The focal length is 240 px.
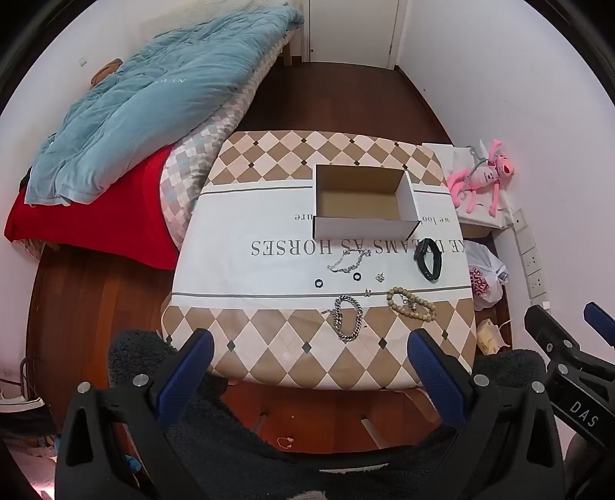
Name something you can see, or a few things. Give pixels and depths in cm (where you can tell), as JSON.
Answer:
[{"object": "empty open cardboard box", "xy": [365, 200], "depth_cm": 45.5}, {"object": "table", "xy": [269, 238], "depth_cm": 42.3}, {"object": "heavy silver link bracelet", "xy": [347, 317]}, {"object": "wooden bead bracelet", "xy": [411, 302]}, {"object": "black wristband", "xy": [428, 258], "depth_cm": 40.8}, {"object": "thin silver chain", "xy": [349, 261]}]

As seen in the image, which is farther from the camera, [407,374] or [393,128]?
[393,128]

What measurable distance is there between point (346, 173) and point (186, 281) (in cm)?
35.7

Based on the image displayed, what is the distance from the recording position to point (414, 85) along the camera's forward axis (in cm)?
144.1

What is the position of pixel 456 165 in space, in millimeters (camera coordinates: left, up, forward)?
(-661, 428, 849)

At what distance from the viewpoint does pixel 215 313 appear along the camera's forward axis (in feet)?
1.205

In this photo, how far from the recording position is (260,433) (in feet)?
2.068

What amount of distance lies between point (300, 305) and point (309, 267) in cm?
6.6

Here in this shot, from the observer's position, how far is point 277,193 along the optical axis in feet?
1.525

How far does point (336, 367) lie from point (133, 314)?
0.913 meters

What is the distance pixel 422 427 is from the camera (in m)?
0.630

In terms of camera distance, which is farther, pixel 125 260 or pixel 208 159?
pixel 125 260

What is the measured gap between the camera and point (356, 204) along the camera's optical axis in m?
0.452

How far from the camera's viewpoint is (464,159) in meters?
0.845

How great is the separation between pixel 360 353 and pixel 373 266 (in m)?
0.151

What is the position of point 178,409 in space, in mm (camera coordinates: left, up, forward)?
(49, -56, 66)

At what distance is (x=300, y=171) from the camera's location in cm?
48.9
